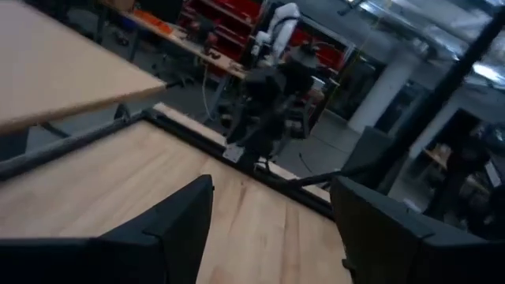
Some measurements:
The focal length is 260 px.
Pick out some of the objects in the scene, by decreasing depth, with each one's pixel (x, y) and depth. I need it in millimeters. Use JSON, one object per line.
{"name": "white column", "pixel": [404, 63], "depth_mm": 4692}
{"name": "red power drill", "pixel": [201, 31], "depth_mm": 3011}
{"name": "wooden workbench", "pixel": [224, 62], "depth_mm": 2968}
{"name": "orange object", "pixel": [147, 16], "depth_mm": 2811}
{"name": "wooden workbench", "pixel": [49, 71], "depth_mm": 722}
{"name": "wooden workbench", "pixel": [257, 234], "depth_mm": 622}

